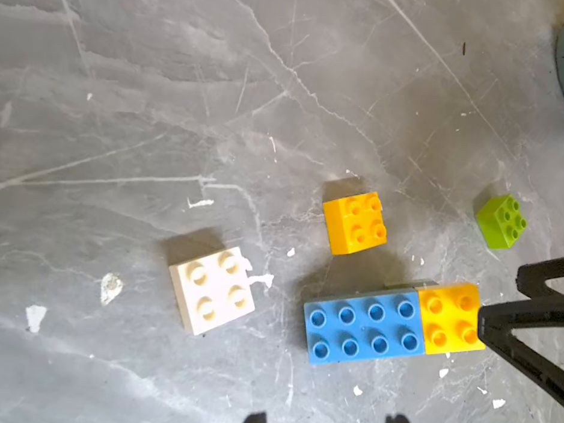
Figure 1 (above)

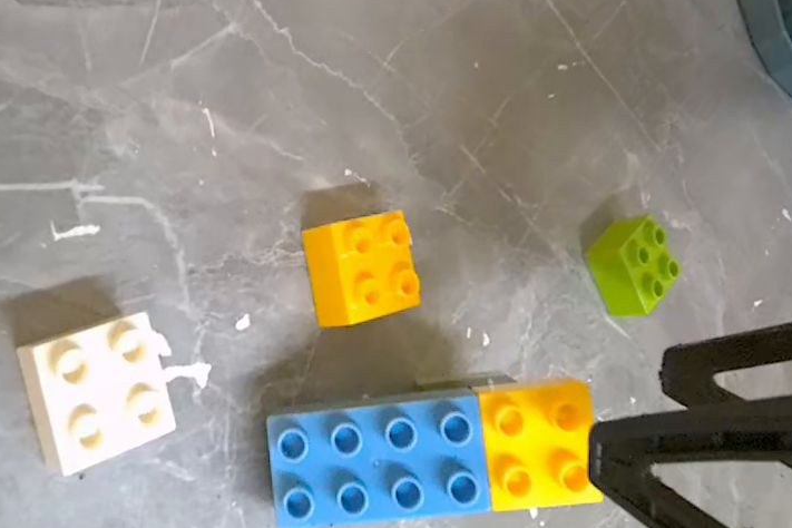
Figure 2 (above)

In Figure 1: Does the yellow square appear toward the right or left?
right
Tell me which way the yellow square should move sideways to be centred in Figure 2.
left
